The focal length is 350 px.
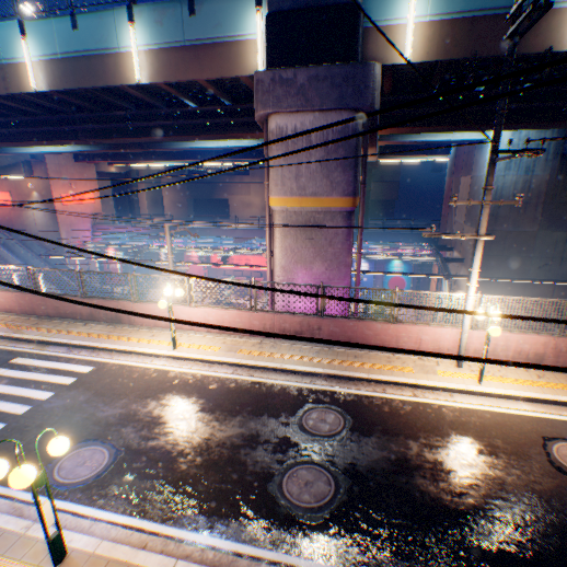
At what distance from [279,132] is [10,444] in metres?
12.0

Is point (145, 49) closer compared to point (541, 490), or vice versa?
point (541, 490)

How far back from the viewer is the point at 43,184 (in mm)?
36386

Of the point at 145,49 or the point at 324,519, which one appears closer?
the point at 324,519

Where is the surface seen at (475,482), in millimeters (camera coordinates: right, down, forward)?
(3927, 4067, 6891)

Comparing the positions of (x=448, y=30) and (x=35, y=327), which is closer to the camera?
(x=448, y=30)

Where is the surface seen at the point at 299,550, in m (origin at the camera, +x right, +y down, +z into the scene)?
(0.27, 4.45, 5.62)

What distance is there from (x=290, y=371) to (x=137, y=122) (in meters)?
15.2

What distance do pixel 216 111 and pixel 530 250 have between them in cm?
1873

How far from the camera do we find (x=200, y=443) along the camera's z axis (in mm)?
8091

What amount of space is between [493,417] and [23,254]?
42532 millimetres

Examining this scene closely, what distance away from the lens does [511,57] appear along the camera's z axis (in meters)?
8.69

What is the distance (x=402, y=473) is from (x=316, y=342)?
6224 millimetres

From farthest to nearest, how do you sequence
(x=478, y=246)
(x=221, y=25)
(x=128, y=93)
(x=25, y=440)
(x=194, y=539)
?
(x=128, y=93) > (x=221, y=25) > (x=478, y=246) > (x=25, y=440) > (x=194, y=539)

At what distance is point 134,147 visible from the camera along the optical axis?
968 inches

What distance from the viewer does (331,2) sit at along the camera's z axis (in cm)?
1138

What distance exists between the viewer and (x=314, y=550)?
18.4 ft

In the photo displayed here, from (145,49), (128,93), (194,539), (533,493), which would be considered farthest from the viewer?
(128,93)

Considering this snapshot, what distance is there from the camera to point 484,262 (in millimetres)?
20855

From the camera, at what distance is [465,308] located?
10.5 meters

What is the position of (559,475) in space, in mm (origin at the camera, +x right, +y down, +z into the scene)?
(5767, 4016, 7015)

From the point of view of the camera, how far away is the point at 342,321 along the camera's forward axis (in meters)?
12.3

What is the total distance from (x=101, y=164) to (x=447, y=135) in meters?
38.9
